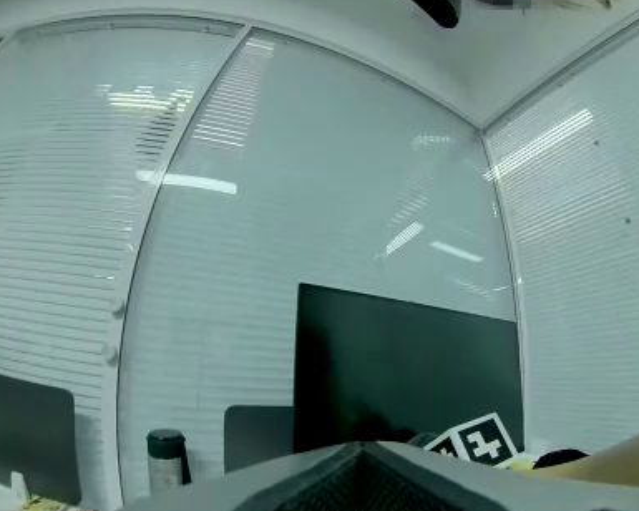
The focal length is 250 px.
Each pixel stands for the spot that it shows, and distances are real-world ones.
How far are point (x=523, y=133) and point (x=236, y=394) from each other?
~1.605 m
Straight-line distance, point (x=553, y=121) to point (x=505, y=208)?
~0.493 m
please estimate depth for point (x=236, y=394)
~0.464 m
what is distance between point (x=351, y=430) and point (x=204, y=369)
~0.328 m
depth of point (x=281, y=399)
~0.483 m
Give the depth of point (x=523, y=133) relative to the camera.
~1.018 m
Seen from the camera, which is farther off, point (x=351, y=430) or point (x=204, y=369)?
point (x=204, y=369)
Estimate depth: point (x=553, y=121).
~0.862 m
